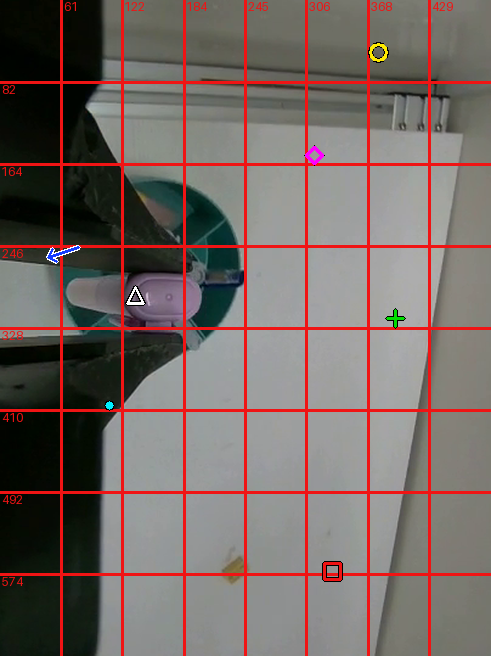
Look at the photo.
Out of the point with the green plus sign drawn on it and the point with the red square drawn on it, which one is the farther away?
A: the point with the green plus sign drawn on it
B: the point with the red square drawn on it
B

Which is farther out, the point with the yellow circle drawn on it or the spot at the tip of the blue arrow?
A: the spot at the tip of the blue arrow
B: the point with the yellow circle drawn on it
B

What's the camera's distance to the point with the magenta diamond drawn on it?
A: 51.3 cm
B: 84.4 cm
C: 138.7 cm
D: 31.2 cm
A

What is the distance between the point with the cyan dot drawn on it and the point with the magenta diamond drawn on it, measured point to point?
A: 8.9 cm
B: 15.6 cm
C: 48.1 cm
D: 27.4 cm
C

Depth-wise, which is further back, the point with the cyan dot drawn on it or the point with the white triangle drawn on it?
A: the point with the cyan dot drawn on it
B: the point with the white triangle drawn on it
B

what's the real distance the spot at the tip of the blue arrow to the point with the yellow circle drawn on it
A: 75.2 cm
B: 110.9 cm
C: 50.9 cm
C

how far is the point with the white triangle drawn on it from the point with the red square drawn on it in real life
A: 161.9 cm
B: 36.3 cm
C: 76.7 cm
C

